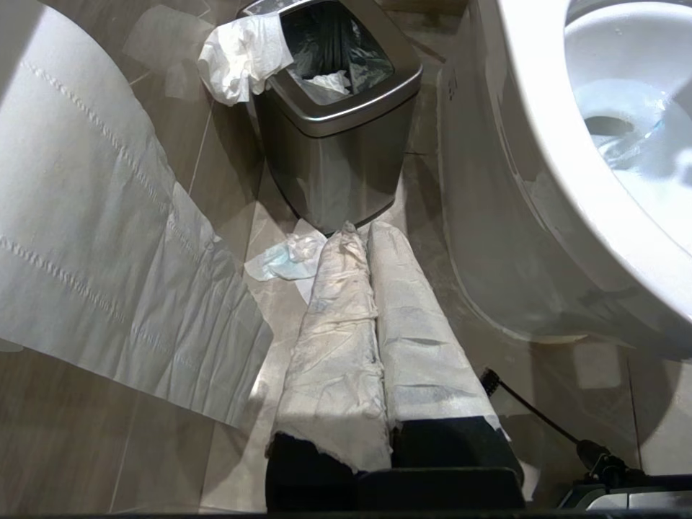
### How much further from the camera does the surface at 623,403 appear to be than the toilet paper roll at 2,202 in cm? A rough figure will do.
59 centimetres

### Give me the range from the camera to the surface at 685,171. Measure in cm. A rough figure will do.
55 centimetres

### Checking: how far is the surface at 577,71 from my camera right now in cm? A rough figure will do.
55 centimetres

### depth of the surface at 153,83
Measure in cm. A rough figure will do.
41 centimetres

### Can you tell how far the surface at 48,467 is from the camera in cm? A rough figure will do.
30 centimetres

### Assess if the surface at 185,480 is at a larger distance from the camera than the surface at 515,52. Return a boolean.
True

